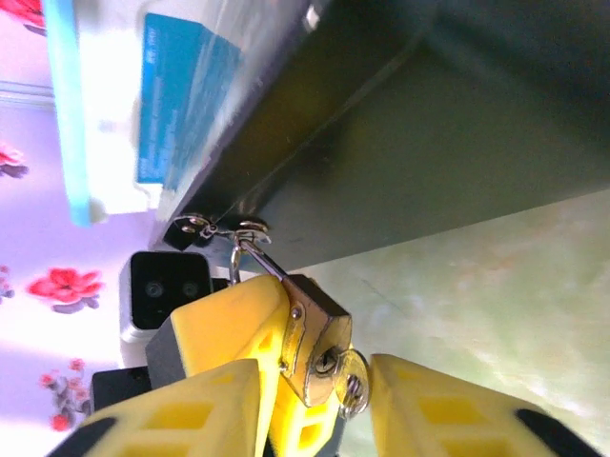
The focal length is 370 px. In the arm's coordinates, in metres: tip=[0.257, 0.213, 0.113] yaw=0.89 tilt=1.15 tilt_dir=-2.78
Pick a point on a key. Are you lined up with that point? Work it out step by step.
Key: pixel (350, 378)
Going straight down, the gripper lands at: (553, 325)
Gap right in the picture ≈ -0.005 m
Gap up in the picture ≈ -0.005 m
Picture right, in the arm's axes = (cos(yaw), sin(yaw)) = (cos(0.89), sin(0.89)) = (0.629, 0.777)
Picture up, in the arm's axes = (-sin(yaw), cos(yaw)) = (-0.777, 0.629)
Move = gap right · picture right + gap up · picture up = -0.005 · (0.629, 0.777) + (-0.005) · (-0.777, 0.629) = (0.001, -0.007) m
New position = tip + move = (0.257, 0.213) + (0.001, -0.007) = (0.258, 0.206) m
Length of the move = √(0.001² + (-0.007)²) = 0.007 m
Lined up (within 0.02 m)? 0.007 < 0.02, so yes
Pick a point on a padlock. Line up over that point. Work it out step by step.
Padlock: pixel (315, 335)
Going straight down, the gripper lands at: (553, 325)
Gap right in the picture ≈ -0.004 m
Gap up in the picture ≈ 0.008 m (measured parallel to the ground, though from here the point appears below the landing spot)
Picture right, in the arm's axes = (cos(yaw), sin(yaw)) = (cos(0.89), sin(0.89)) = (0.629, 0.777)
Picture up, in the arm's axes = (-sin(yaw), cos(yaw)) = (-0.777, 0.629)
Move = gap right · picture right + gap up · picture up = -0.004 · (0.629, 0.777) + 0.008 · (-0.777, 0.629) = (-0.009, 0.002) m
New position = tip + move = (0.257, 0.213) + (-0.009, 0.002) = (0.248, 0.215) m
Length of the move = √((-0.009)² + 0.002²) = 0.009 m
Lined up before the move (within 0.02 m)? 0.009 < 0.02, so yes
